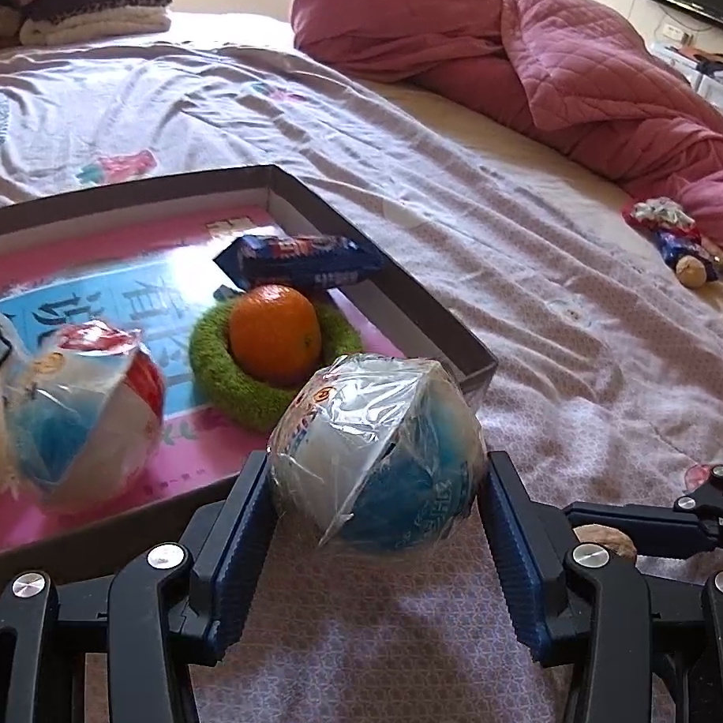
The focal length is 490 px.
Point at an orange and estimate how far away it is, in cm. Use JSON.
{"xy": [275, 334], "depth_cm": 18.9}
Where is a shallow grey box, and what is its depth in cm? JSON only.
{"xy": [135, 206], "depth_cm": 28.1}
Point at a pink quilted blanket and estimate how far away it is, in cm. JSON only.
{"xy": [551, 63], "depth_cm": 62.5}
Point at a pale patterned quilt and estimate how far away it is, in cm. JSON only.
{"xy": [621, 384], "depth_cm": 26.6}
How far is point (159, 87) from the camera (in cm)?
49.2
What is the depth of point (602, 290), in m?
0.332
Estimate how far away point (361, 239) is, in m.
0.266
